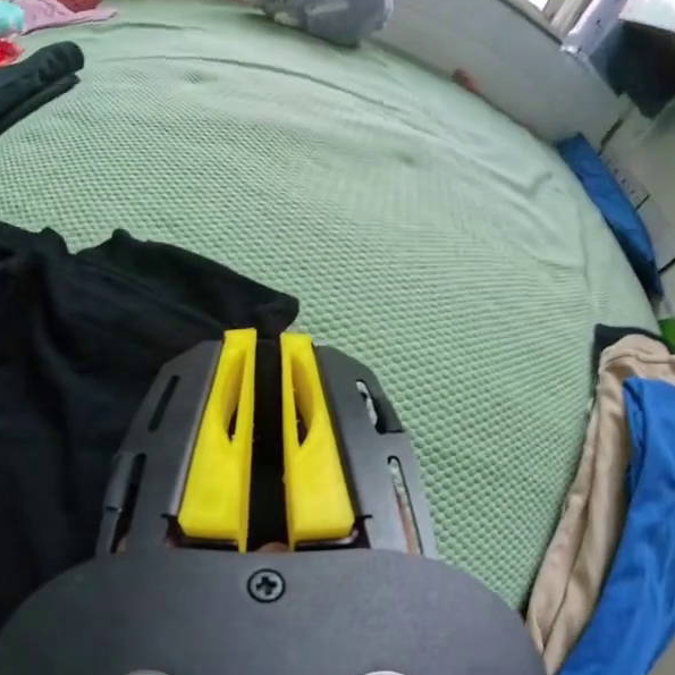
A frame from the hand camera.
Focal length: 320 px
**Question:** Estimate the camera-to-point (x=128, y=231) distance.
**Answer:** About 17.2 cm

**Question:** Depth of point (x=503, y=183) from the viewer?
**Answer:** About 43.8 cm

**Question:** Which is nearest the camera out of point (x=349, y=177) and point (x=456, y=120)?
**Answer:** Point (x=349, y=177)

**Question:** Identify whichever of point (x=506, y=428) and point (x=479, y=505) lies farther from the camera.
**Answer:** Point (x=506, y=428)

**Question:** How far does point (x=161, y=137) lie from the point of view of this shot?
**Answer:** About 22.2 cm

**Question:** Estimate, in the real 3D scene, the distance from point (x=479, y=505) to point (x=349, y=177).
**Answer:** About 28.5 cm

